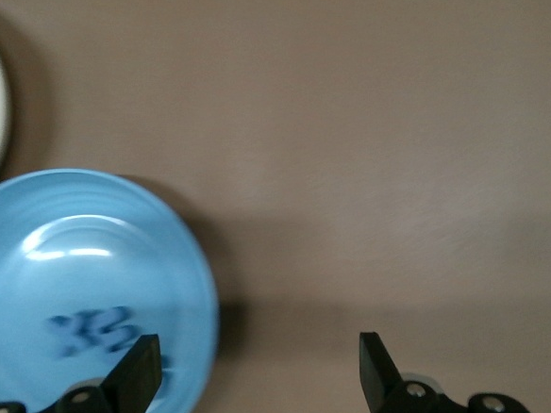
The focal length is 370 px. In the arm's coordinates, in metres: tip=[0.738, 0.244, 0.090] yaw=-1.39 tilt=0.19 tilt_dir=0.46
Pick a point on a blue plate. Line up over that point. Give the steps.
Blue plate: pixel (91, 265)
Where the gripper would land: (274, 302)
Offset right in the picture ≈ -0.128 m
Offset up in the picture ≈ 0.027 m
Picture right, in the arm's axes = (cos(yaw), sin(yaw)) = (cos(-1.39), sin(-1.39)) = (0.180, -0.984)
Picture up, in the arm's axes = (-sin(yaw), cos(yaw)) = (0.984, 0.180)
Move = offset right × picture right + offset up × picture up = -0.128 × (0.180, -0.984) + 0.027 × (0.984, 0.180) = (0.004, 0.131) m
New position = tip + move = (0.738, 0.244) + (0.004, 0.131) = (0.742, 0.375) m
Length of the move = √(0.004² + 0.131²) = 0.131 m
Already lined up (within 0.02 m)? 0.131 ≥ 0.02, so no
